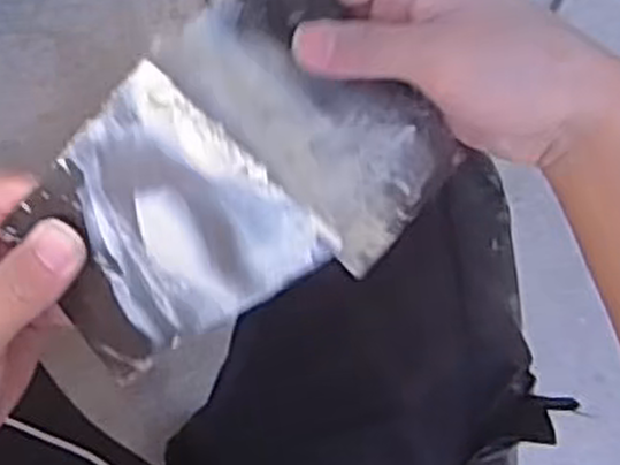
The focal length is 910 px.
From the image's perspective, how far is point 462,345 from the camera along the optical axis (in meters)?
0.60

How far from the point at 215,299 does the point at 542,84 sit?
16.0 cm

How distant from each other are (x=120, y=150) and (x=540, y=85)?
0.18 metres

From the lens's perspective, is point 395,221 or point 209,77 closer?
point 209,77

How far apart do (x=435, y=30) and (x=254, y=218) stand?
0.480ft

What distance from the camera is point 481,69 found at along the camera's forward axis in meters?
0.37

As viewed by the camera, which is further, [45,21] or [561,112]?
[45,21]

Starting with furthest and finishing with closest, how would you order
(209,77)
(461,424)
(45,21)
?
(45,21) → (461,424) → (209,77)

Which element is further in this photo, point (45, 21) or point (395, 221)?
point (45, 21)

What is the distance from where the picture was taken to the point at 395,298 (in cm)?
58.7

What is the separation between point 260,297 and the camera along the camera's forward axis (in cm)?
28.3

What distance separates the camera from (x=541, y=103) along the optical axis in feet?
1.22

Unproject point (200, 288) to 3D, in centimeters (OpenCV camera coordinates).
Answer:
(-3.5, 1.8, 29.1)

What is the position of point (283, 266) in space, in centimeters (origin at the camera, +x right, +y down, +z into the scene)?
(-0.8, 1.0, 27.2)

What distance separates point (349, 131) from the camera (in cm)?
40.0

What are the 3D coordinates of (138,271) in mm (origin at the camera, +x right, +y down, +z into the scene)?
(-57, 13, 297)

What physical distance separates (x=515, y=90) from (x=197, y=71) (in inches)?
4.88

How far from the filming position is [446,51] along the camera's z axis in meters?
0.37

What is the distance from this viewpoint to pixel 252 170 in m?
0.25

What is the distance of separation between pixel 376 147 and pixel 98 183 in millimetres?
160

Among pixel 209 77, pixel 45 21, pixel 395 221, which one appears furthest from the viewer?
pixel 45 21

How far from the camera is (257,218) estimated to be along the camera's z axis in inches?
10.43

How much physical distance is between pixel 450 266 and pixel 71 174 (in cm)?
36.9
